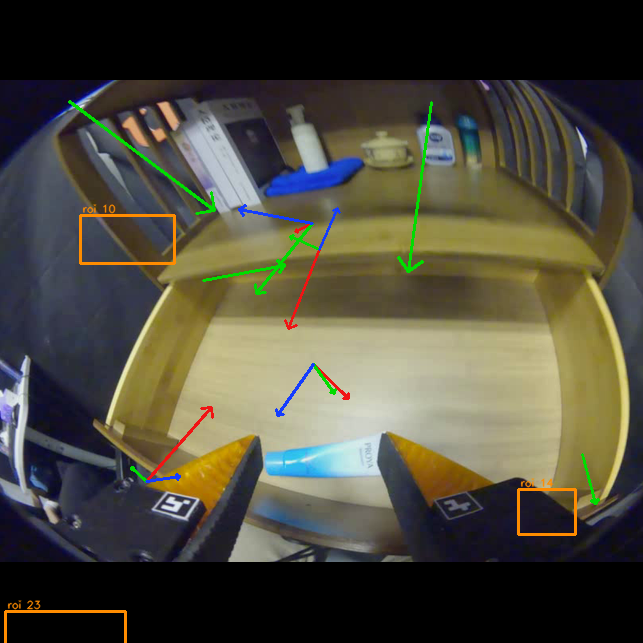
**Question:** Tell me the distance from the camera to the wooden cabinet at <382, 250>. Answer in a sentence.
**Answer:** I'd say 204 mm.

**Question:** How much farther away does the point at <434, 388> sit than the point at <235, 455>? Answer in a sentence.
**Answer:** It's 121 mm farther away.

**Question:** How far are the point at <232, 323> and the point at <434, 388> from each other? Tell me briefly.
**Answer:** About 296 mm.

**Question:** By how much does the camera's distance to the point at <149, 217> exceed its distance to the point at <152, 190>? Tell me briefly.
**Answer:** About 535 mm.

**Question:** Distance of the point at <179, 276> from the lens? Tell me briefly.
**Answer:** About 292 mm.

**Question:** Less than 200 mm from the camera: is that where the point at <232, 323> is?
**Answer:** No

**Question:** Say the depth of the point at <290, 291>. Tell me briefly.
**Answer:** 382 mm, roughly.

